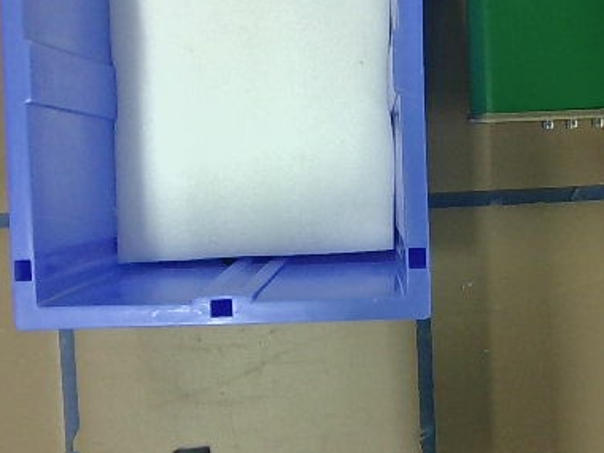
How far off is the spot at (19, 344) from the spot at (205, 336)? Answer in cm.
I'd say 14.0 centimeters.
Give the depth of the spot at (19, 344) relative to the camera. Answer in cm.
Close to 57.7 centimeters.
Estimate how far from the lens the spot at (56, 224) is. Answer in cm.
Maybe 42.8 centimeters.
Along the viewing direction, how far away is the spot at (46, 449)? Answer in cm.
Maybe 58.5 centimeters.
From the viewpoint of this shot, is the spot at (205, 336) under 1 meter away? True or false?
true
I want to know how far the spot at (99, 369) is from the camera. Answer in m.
0.572 meters.
